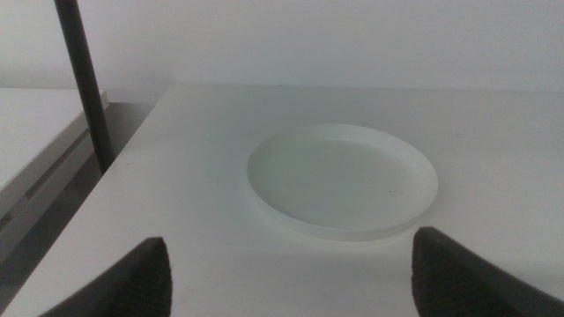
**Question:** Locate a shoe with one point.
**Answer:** This image doesn't seem to have a shoe in it.

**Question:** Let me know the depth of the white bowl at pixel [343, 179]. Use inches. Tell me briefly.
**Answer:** 16.0 inches or so.

